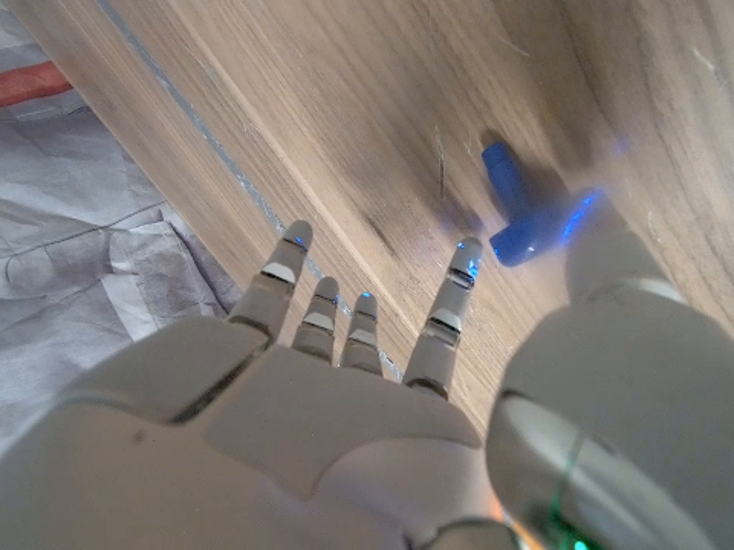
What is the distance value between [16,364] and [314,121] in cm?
46.1

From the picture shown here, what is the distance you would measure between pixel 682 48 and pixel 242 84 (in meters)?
0.255

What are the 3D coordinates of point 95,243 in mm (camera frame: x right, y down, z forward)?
(-367, -38, 502)

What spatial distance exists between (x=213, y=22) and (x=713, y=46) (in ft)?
0.889

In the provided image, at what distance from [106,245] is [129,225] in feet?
0.127

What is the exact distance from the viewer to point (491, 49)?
5.44 inches

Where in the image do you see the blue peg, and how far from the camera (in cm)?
[514,202], 15.2 cm

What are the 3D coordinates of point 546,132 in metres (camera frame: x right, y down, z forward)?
(0.076, -0.055, 0.140)

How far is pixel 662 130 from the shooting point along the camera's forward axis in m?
0.114

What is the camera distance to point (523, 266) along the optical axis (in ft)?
0.598

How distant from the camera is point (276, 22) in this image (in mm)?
208

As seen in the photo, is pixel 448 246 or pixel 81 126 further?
pixel 81 126

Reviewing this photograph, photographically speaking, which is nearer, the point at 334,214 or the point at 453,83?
the point at 453,83

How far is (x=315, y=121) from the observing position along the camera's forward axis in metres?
0.230

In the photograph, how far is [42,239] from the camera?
0.477 meters

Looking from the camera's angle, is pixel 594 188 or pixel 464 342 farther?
pixel 464 342

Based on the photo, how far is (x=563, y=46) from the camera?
121mm

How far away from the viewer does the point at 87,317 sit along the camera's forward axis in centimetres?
47.1
